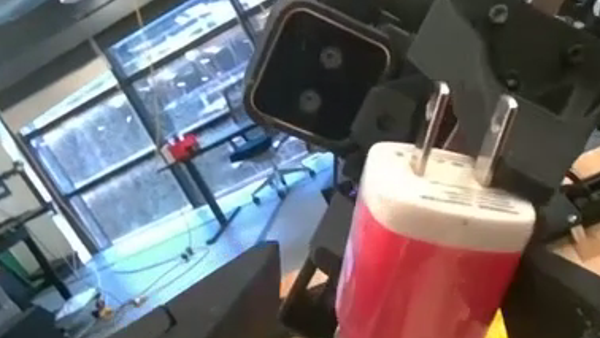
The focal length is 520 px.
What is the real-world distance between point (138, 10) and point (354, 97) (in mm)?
4698

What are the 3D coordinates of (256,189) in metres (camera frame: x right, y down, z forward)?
(-0.387, 0.190, 4.805)

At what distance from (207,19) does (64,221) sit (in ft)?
7.673

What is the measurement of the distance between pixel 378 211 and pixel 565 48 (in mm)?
90

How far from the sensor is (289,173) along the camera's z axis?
4731 millimetres

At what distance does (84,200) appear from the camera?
198.77 inches

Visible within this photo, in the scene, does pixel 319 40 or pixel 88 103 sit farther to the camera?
pixel 88 103

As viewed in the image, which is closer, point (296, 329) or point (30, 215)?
point (296, 329)

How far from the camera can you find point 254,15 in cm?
440.7

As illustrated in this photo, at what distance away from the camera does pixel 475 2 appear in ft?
0.458

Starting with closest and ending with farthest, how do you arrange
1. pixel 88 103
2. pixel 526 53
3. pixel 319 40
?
pixel 526 53, pixel 319 40, pixel 88 103

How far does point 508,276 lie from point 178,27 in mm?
4708

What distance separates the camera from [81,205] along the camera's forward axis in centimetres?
506.2

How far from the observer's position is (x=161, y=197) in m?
4.951

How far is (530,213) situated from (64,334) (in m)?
4.167

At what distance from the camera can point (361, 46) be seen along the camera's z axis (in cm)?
19.1

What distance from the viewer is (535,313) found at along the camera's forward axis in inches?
3.31

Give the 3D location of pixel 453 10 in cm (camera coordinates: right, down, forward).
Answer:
(4.2, -4.4, 13.8)

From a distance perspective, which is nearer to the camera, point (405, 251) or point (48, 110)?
point (405, 251)

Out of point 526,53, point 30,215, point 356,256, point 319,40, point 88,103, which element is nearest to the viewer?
point 356,256

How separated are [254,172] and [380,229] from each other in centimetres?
471.2

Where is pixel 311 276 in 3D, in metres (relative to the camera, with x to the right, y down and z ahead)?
(0.005, 0.042, 0.201)

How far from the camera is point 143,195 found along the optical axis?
4966mm
